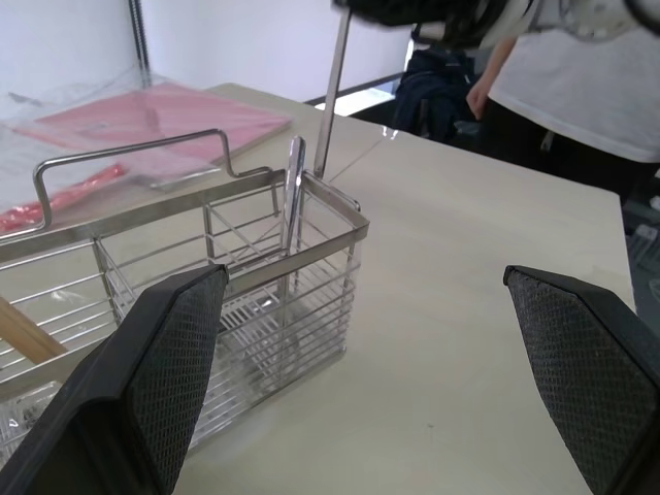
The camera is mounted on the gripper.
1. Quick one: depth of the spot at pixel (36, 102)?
0.646 meters
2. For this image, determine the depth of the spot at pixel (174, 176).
0.505 meters
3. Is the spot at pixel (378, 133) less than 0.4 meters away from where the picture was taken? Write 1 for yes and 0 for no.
0
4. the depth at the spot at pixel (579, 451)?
0.073 meters
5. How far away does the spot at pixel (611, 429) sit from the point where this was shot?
0.064 meters
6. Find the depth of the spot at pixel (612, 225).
0.591 meters
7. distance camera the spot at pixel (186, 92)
0.743 meters
